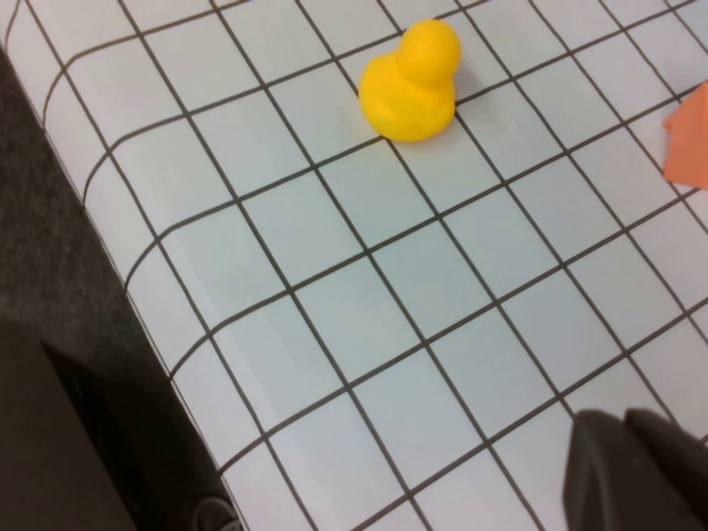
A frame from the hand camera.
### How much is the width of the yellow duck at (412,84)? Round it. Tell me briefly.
Roughly 0.04 m.

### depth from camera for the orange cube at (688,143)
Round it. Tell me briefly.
Somewhere near 0.31 m.

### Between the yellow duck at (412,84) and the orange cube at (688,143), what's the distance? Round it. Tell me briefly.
Looks like 0.13 m.

